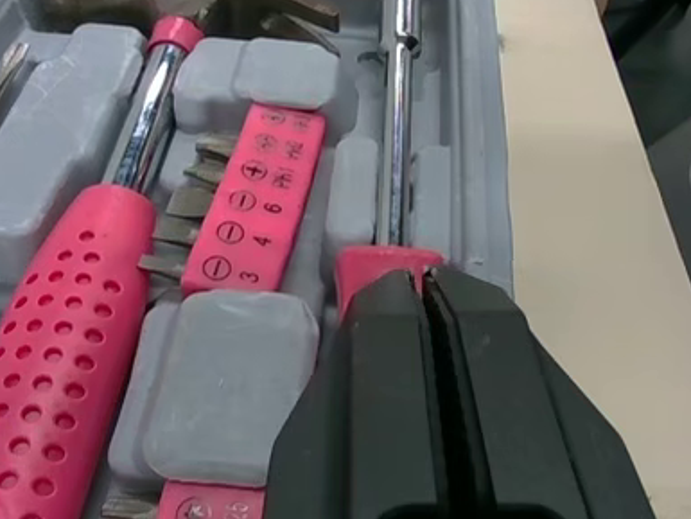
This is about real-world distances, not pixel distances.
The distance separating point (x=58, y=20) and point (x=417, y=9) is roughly 0.087 m.
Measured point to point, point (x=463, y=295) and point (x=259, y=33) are 0.109 m apart.
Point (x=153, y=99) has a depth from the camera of 0.147 m.
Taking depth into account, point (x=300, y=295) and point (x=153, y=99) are 0.057 m apart.
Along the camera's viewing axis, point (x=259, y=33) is 0.169 m out.
